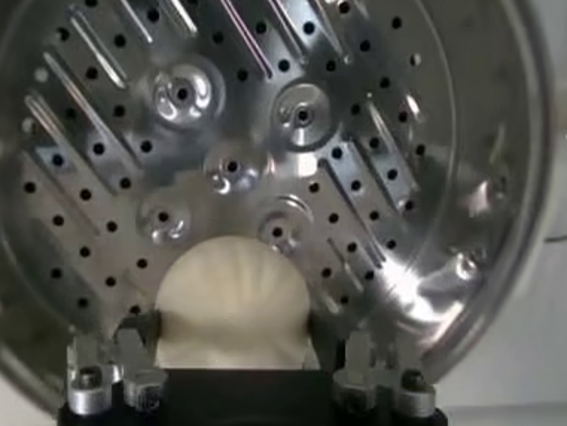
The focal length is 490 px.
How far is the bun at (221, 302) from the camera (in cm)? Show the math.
True size ≈ 7.4 cm
Opposite edges: (157, 302), (310, 302)
Apparent size = 310 - 157 = 153 px
Depth = focal length · true size / apparent size = 490 · 7.4 / 153 = 23.7 cm
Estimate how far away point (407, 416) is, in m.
0.145
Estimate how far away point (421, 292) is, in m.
0.307
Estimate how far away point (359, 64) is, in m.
0.293
